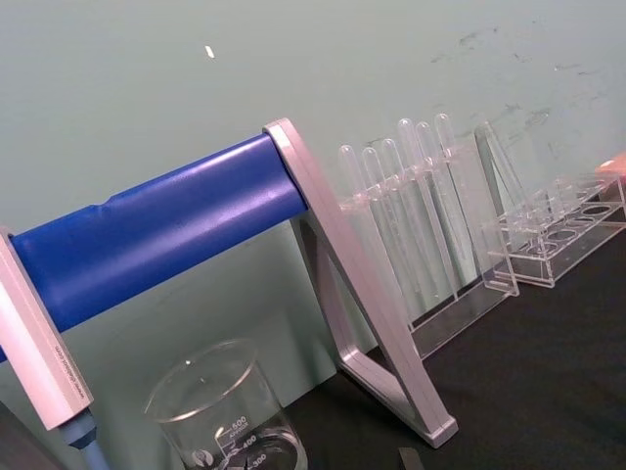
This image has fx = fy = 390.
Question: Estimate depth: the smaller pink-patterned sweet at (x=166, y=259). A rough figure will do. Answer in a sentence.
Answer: I can't find the smaller pink-patterned sweet in this picture.

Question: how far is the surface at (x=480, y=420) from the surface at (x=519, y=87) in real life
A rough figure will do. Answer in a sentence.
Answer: The distance is about 50 centimetres.

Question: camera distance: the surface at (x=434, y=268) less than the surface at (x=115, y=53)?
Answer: No.

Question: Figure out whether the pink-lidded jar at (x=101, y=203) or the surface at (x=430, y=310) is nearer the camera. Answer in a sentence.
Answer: No pink-lidded jar in view, so I can't say.

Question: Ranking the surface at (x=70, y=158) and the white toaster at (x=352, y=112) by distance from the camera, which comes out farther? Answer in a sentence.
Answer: I don't see any white toaster in this image.

